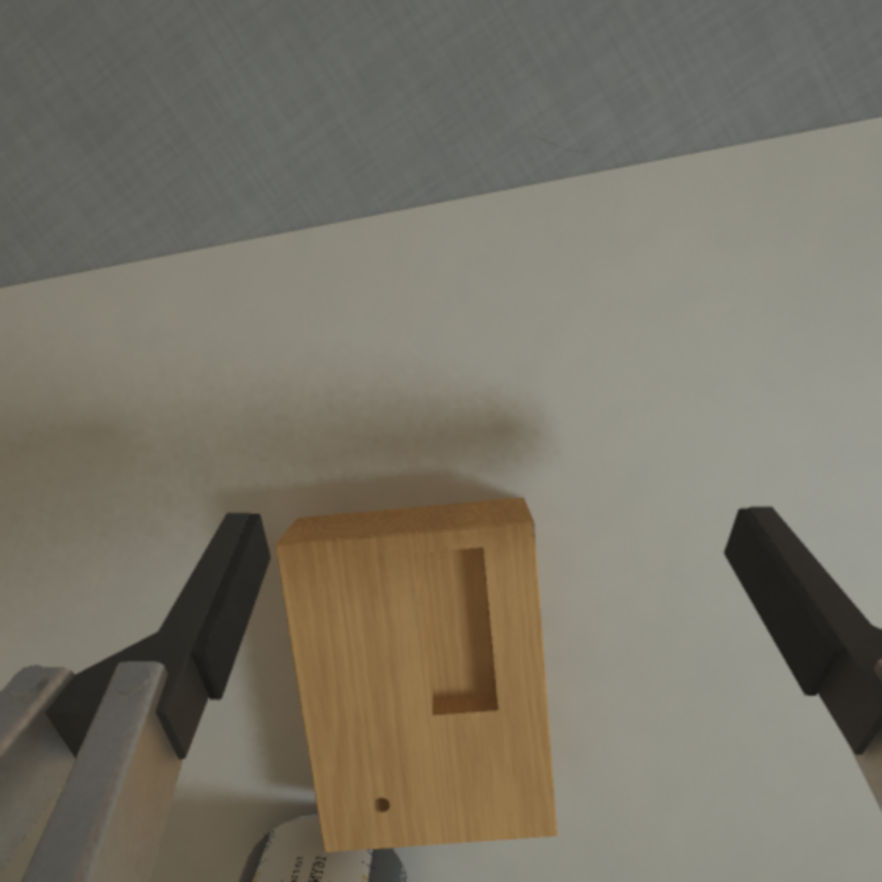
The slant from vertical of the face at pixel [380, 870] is 0°.
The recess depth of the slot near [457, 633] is 7 millimeters.
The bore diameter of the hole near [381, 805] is 5 millimeters.
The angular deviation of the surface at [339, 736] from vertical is 90°.
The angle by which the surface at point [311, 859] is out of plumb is 0°.
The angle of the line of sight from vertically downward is 11°.
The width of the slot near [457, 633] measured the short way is 18 millimeters.
